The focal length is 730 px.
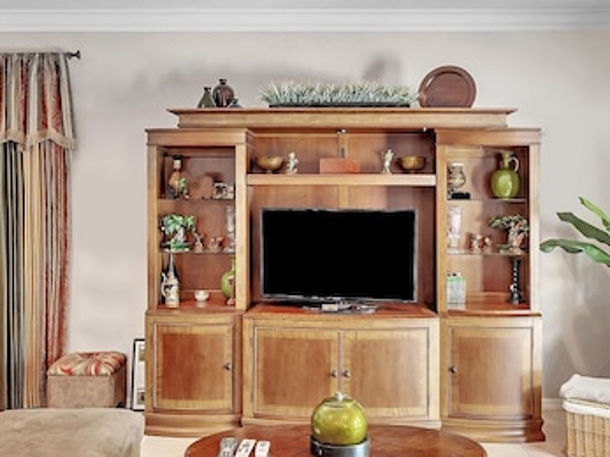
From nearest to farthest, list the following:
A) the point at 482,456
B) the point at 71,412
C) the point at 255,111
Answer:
the point at 482,456 < the point at 71,412 < the point at 255,111

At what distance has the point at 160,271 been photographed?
16.2 ft

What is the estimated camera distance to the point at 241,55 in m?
5.16

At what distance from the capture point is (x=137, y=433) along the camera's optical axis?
3535 mm

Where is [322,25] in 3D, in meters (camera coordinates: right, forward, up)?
(0.12, 5.09, 1.41)

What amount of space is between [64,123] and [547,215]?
3.42 meters

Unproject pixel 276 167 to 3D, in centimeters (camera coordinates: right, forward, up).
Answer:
(-19, 499, 41)

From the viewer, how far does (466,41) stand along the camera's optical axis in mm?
5081

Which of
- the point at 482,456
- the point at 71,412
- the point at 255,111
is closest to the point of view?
the point at 482,456

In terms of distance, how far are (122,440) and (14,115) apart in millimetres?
2733

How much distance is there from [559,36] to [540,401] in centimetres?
249

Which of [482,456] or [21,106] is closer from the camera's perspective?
[482,456]

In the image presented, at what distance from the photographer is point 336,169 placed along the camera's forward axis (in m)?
4.98

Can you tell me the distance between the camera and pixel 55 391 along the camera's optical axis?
4.89m

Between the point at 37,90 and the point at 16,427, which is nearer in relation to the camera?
the point at 16,427

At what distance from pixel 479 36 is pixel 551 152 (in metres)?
0.95

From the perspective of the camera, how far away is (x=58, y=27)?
5.16 meters

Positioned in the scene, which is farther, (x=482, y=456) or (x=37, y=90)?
(x=37, y=90)

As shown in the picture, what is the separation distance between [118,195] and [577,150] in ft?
10.7

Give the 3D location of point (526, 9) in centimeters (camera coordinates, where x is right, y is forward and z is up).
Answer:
(150, 491, 148)

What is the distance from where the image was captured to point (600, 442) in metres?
4.07

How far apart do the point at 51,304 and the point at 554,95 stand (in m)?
3.81

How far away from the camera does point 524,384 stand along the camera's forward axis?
4562 millimetres
